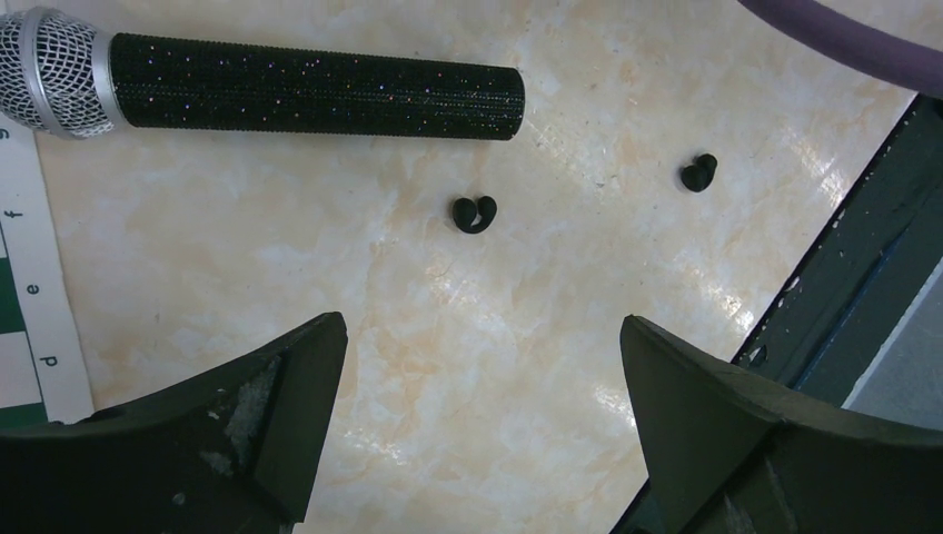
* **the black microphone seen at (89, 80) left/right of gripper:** left
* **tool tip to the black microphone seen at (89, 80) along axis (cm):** 9.8
